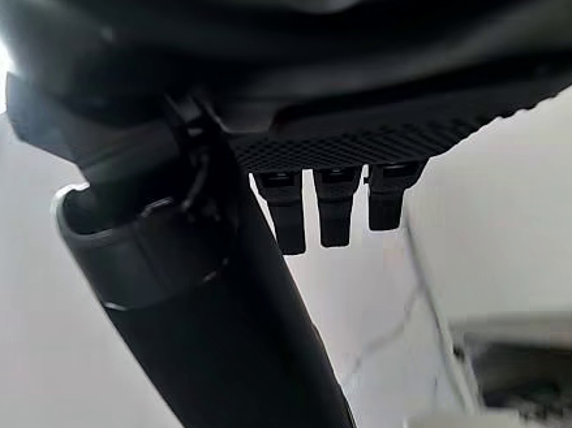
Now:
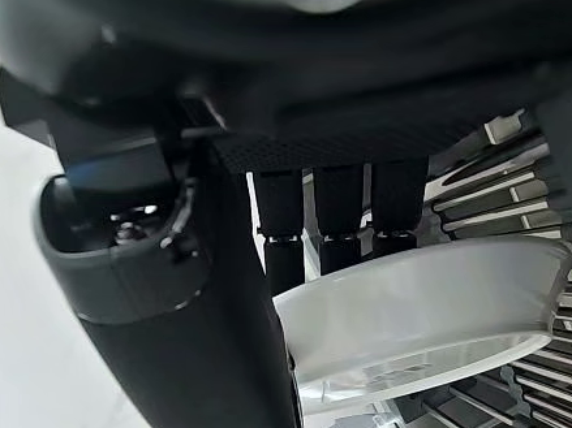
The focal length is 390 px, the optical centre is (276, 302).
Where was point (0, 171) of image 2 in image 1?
hidden
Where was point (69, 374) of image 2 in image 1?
hidden
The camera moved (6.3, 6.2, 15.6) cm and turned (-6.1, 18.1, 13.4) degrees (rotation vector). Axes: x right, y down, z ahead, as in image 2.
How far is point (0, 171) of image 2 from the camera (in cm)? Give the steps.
Match in image 1: hidden, so can't triangulate
Estimated depth ≈ 50.4 cm
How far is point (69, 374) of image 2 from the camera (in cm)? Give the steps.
Match in image 1: hidden, so can't triangulate
Estimated depth ≈ 52.5 cm
